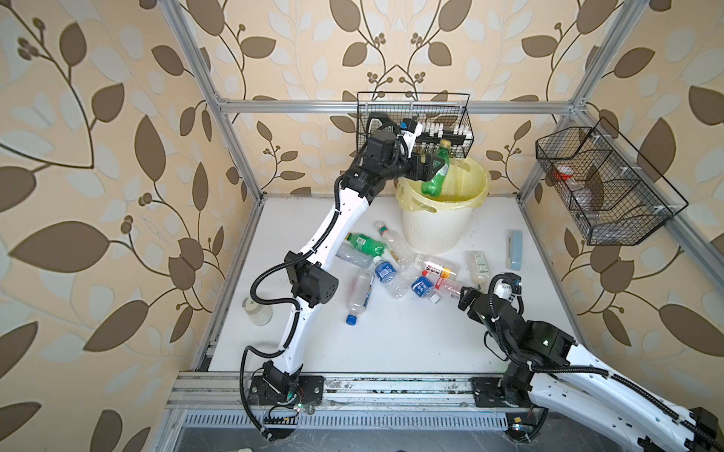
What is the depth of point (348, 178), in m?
0.614
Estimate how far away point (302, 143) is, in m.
1.063
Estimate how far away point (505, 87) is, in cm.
89.3
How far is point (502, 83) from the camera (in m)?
0.885
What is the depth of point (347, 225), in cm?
57.9
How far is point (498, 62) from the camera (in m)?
0.837
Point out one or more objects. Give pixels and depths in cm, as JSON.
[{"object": "clear bottle green red neck", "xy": [394, 244], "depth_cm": 102.6}, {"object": "white ribbed waste bin", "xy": [437, 229], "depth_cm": 91.6}]
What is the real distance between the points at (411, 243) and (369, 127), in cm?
45.9
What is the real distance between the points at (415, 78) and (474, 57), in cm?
18.0
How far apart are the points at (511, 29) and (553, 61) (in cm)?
17.8
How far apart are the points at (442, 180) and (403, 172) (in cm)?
17.4
